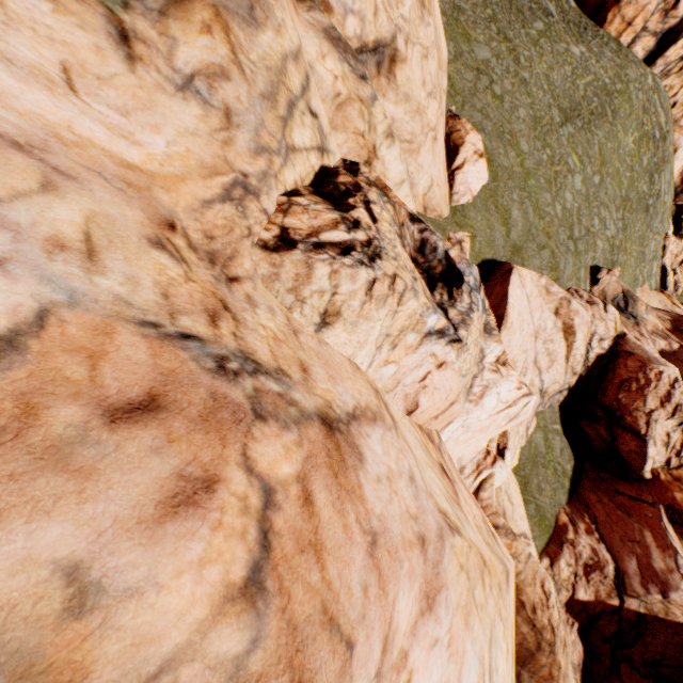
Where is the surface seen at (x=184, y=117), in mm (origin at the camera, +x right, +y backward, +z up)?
(-2186, -4742, 3105)

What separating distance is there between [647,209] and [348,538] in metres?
35.7

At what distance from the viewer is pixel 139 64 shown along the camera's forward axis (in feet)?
15.0

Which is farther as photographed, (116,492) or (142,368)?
(142,368)

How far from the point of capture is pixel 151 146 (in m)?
4.27

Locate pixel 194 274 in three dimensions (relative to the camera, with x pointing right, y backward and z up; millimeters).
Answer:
(-1590, -3701, 723)

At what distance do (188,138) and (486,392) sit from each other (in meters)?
7.46

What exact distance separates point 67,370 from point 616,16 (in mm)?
39035

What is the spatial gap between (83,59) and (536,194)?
18.4 meters

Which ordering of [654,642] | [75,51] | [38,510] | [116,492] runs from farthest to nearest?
1. [654,642]
2. [75,51]
3. [116,492]
4. [38,510]

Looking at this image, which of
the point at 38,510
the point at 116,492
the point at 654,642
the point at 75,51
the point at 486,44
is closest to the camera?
the point at 38,510

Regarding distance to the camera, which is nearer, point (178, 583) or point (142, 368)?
point (178, 583)

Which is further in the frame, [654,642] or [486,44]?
[486,44]

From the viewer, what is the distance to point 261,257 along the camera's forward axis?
4.74 m

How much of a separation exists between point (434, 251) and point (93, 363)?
21.5 ft

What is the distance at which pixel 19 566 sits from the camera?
1.41 metres

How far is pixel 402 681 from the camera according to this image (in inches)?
96.3

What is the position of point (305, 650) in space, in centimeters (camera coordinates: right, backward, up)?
(-18, -174, -158)

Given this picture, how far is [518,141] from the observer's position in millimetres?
16828

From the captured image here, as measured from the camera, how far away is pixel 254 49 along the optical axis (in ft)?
18.2

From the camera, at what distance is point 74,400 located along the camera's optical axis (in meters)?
1.91

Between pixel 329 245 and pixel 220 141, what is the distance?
2202 millimetres

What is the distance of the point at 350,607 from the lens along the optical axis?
209 cm
